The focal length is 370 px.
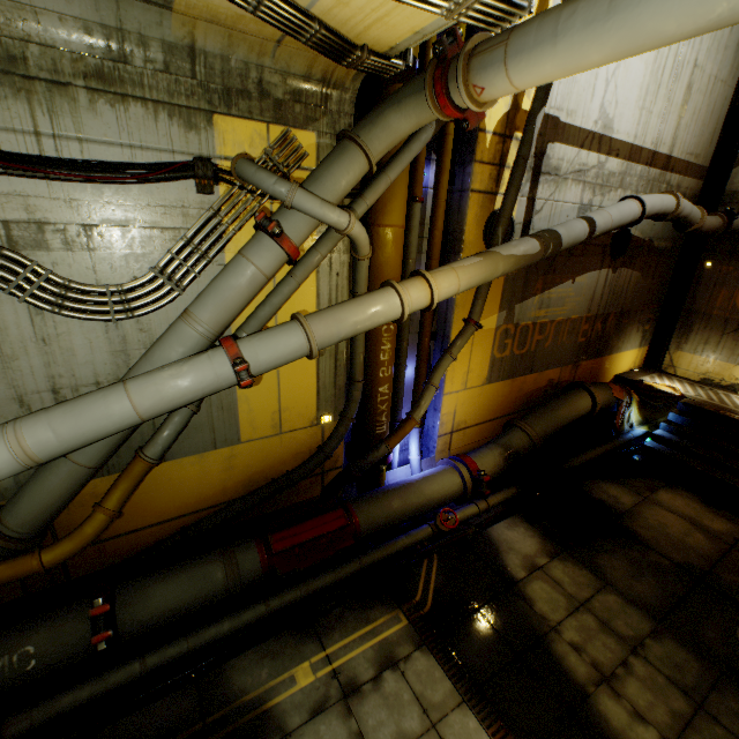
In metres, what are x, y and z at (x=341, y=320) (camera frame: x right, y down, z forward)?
(-0.37, -0.63, 4.77)

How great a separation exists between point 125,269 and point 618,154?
33.5 ft

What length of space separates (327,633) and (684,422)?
34.6ft

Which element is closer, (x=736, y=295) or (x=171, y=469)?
(x=171, y=469)

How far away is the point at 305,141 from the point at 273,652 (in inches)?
268

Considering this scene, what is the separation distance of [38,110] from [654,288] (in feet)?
47.6

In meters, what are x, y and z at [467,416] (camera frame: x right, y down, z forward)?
(2.32, 1.11, 8.77)

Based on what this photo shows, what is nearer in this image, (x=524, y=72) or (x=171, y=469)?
(x=524, y=72)

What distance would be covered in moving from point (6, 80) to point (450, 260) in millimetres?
6306

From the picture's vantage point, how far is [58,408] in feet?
12.0

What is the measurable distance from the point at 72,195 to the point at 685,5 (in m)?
5.40

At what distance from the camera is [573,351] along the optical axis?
33.8ft

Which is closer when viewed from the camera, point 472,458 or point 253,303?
point 253,303

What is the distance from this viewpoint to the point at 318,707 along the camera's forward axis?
14.3 ft

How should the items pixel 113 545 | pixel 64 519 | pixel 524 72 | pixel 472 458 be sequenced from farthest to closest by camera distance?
1. pixel 472 458
2. pixel 113 545
3. pixel 64 519
4. pixel 524 72

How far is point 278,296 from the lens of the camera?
5.06 metres

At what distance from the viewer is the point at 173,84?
13.3 feet

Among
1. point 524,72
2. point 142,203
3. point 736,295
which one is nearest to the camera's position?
point 524,72

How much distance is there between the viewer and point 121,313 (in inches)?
176

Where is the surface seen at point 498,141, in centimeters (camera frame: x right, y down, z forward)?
(230, -407, 659)

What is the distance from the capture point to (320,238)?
17.0ft

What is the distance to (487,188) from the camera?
22.4 ft

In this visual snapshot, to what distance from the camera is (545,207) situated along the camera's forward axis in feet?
25.6
